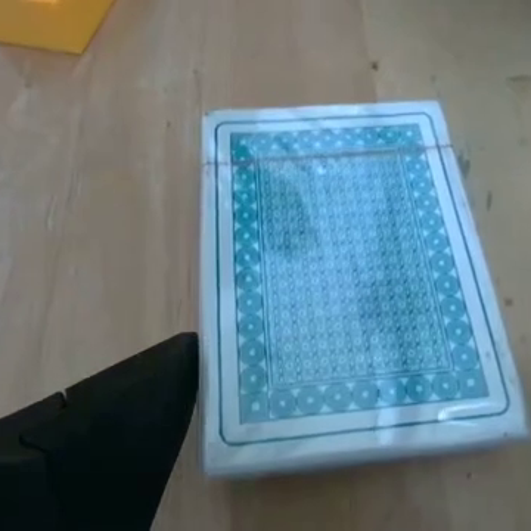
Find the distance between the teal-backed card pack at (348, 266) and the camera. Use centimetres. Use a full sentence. The teal-backed card pack at (348, 266) lies at roughly 11.0 centimetres from the camera.
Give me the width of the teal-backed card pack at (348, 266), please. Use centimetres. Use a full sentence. The span of the teal-backed card pack at (348, 266) from edge to edge is 6.5 centimetres.
